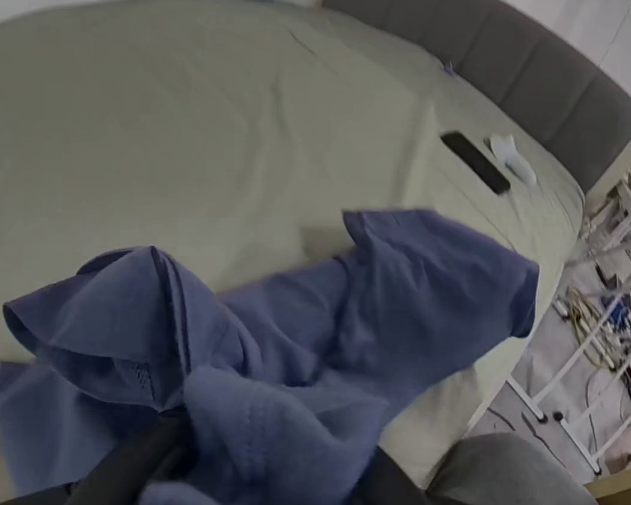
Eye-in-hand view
Prompt: Can you tell me whether the spot at 483,383 or the spot at 306,496 is closer to the camera?
Response: the spot at 306,496

Prompt: quick q: the spot at 313,23 farther from cam than the spot at 359,218? True or false?
Response: true

Prompt: How much further away from here is the spot at 225,83 than the spot at 174,195 (mm)? A rough figure will do.
Response: 158 millimetres

Prompt: How far back from the lens is the spot at 489,387 (mm)? A rough figure will do.
Response: 276 millimetres

Prompt: Not the pixel distance, the real one: how far is the spot at 359,218 from the spot at 483,383 (mm)? A rough figure will do.
Response: 190 millimetres

Prompt: How far apart are the spot at 489,387 and the spot at 174,195 in real space, point to point (mm)? A rough figure will do.
Response: 333 millimetres

